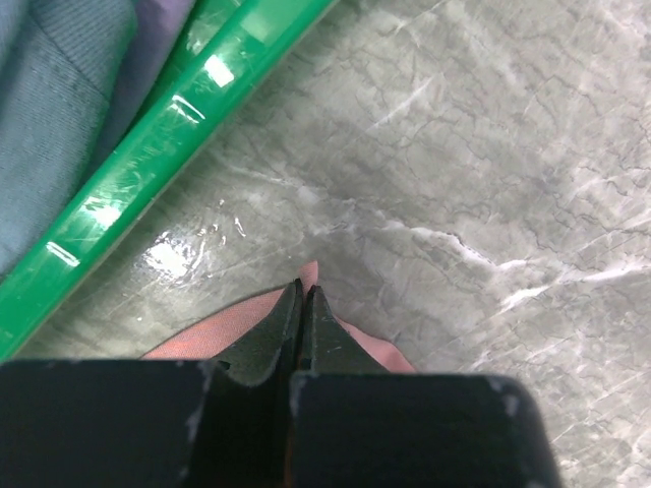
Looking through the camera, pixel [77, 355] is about 6 inches away.
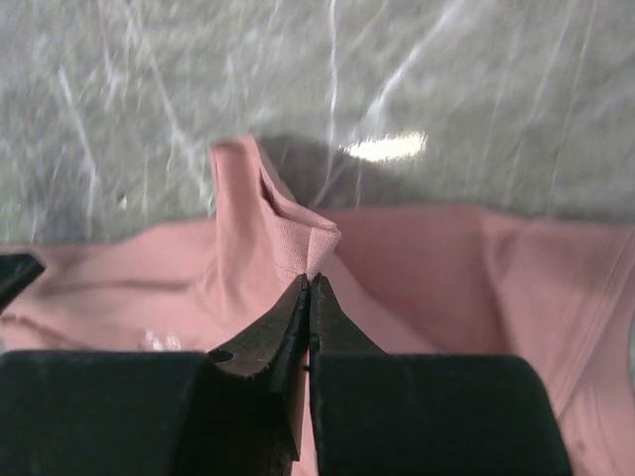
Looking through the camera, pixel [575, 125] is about 7 inches away.
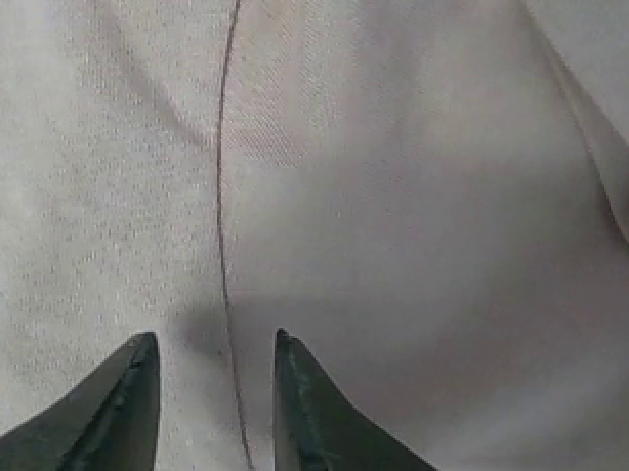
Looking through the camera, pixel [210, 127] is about 6 inches away.
